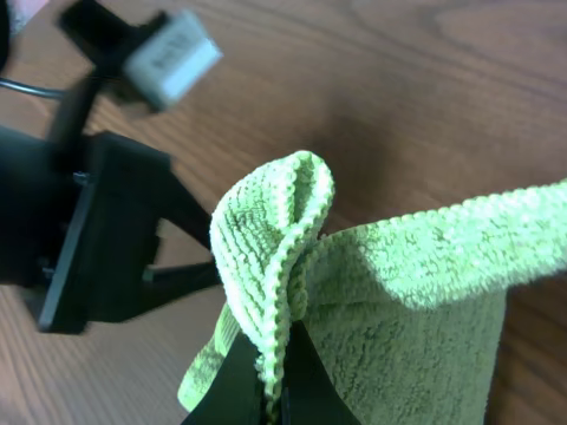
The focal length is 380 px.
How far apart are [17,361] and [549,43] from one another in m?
0.457

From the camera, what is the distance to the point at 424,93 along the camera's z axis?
282 millimetres

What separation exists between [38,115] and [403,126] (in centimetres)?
42.3

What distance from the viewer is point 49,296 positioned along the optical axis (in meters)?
0.109

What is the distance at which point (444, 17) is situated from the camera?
310mm

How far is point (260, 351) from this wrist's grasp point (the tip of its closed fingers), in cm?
2.2

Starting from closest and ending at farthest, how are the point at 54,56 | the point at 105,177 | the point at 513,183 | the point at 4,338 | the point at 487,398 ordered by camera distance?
the point at 105,177, the point at 487,398, the point at 513,183, the point at 4,338, the point at 54,56

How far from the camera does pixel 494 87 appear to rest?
10.46 inches

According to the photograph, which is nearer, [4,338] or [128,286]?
[128,286]

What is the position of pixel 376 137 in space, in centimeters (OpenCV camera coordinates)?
(6.6, -5.4, 27.8)

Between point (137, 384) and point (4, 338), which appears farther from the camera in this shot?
point (4, 338)

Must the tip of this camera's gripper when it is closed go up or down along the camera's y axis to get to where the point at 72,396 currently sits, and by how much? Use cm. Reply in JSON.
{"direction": "down", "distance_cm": 9.4}

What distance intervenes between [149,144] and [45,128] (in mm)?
169

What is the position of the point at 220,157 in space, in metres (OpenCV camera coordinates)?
(-0.053, -0.046, 0.318)

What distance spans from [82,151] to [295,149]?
182 mm

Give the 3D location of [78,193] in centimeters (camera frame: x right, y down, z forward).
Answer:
(-7.1, -0.7, 12.9)

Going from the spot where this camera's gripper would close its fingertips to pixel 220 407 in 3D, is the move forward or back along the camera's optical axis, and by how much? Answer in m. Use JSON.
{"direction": "back", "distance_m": 0.039}

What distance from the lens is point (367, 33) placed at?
329mm

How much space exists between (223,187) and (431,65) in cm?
18.4

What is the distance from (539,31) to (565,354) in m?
0.220

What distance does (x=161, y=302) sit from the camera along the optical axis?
163 mm

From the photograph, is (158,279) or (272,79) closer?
(158,279)

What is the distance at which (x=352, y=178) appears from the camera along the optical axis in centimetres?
26.9

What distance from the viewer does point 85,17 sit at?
0.162 metres

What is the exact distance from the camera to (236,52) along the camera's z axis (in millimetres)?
377

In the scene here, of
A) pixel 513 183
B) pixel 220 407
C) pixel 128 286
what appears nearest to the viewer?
pixel 220 407

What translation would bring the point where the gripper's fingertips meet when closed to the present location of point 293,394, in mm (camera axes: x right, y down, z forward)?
(6, -6, -34)
